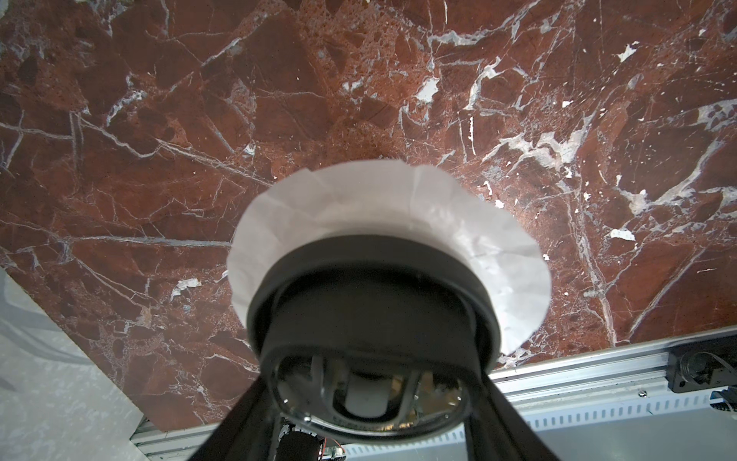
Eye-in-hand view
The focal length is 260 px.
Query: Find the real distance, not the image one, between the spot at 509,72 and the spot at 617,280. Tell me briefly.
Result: approx 24.6 cm
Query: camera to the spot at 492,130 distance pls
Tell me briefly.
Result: 23.3 cm or so.
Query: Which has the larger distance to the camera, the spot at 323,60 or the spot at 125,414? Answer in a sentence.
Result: The spot at 125,414 is the more distant one.
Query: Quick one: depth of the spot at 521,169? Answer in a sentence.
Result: The depth is 24.5 cm.
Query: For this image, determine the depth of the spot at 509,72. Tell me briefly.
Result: Somewhere near 21.5 cm.
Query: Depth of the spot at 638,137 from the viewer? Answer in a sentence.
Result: That's 22.9 cm.
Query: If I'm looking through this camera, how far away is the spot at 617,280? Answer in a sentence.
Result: The camera is 28.5 cm from the spot at 617,280.
